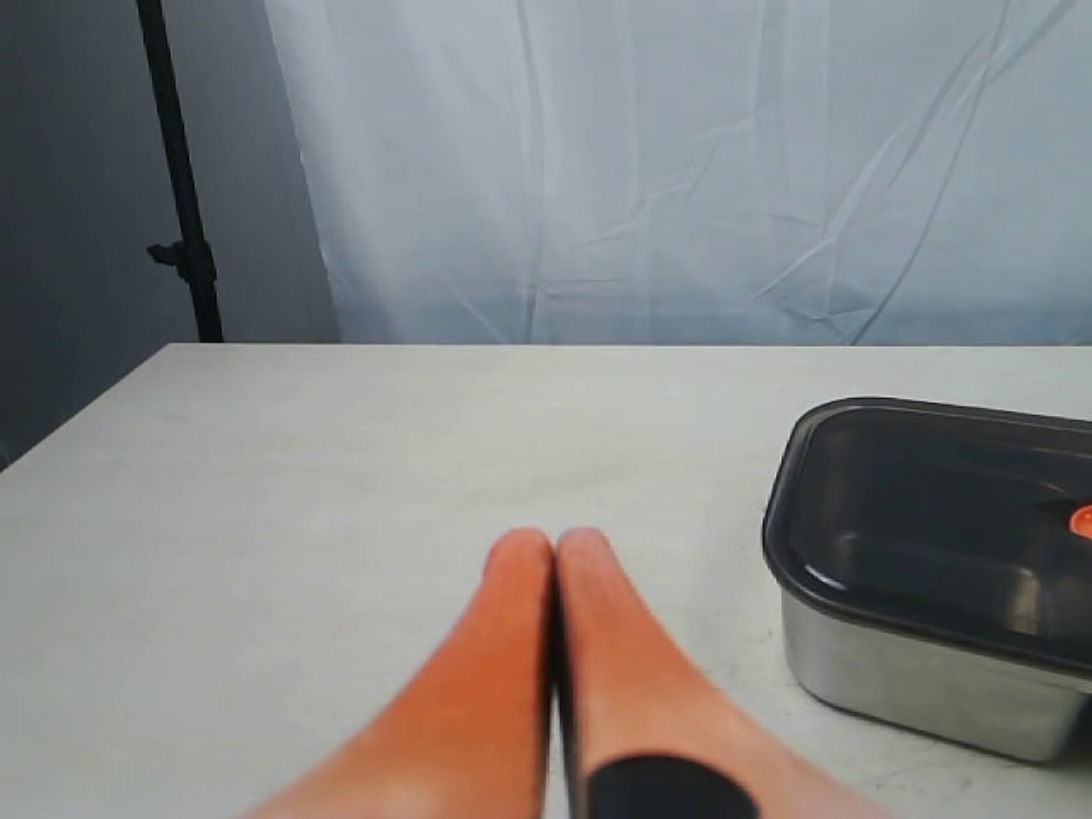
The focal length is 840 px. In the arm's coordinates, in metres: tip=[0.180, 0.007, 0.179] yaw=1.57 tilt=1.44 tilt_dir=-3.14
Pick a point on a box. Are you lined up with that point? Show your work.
Box: pixel (922, 657)
Where the gripper would land if lowered straight down: below the picture
Offset right in the picture ≈ 0.139 m
Offset up in the picture ≈ 0.143 m
Picture right, in the arm's axes = (cos(yaw), sin(yaw)) = (cos(1.57), sin(1.57)) = (0.001, 1.000)
Picture up, in the arm's axes = (-sin(yaw), cos(yaw)) = (-1.000, 0.001)
Move = offset right * picture right + offset up * picture up = 0.139 * (0.001, 1.000) + 0.143 * (-1.000, 0.001) = (-0.143, 0.139) m
Target = tip + move = (0.180, 0.007) + (-0.143, 0.139) = (0.037, 0.146) m
Distance to move = sqrt((-0.143)^2 + 0.139^2) = 0.199 m
Lined up (within 0.02 m)? 0.199 >= 0.02, so no
